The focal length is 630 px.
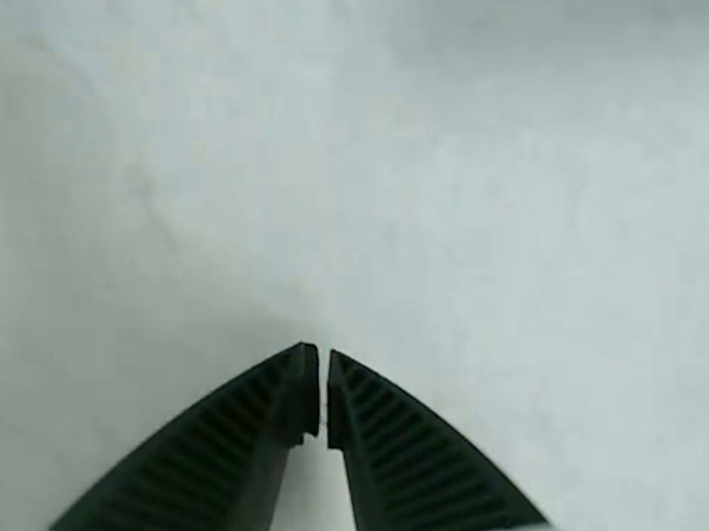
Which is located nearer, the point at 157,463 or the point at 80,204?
the point at 157,463

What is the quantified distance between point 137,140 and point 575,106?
0.10 metres

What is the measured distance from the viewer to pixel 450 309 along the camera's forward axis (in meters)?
0.14

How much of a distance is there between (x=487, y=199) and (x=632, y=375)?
1.95 inches

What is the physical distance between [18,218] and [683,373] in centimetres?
15.1

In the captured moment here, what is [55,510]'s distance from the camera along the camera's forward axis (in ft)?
0.45

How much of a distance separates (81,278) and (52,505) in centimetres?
5.0

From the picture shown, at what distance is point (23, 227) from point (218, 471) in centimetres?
8.5

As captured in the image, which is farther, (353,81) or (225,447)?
(353,81)

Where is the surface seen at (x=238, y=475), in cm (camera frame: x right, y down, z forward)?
(-1.7, 3.1, 9.3)

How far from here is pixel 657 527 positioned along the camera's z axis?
0.437ft

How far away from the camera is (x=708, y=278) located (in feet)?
0.46

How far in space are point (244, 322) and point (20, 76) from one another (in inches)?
3.09

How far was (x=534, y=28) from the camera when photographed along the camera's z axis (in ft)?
0.48

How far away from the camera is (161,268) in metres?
0.14

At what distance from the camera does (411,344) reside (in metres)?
0.14

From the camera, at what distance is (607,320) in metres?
0.14

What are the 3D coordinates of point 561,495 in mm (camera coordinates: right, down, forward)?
(44, 49, 134)

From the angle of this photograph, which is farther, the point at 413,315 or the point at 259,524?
the point at 413,315

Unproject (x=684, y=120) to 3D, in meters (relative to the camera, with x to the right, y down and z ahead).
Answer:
(0.075, -0.033, 0.144)

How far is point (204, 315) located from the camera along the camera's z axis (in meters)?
0.14
